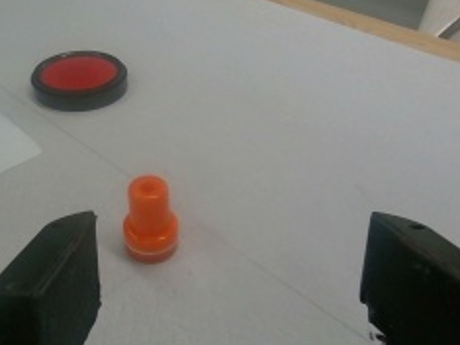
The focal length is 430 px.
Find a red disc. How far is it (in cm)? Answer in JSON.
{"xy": [77, 73], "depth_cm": 31.0}
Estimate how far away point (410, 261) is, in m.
0.08
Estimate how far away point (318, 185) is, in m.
0.25
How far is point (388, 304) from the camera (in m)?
0.09
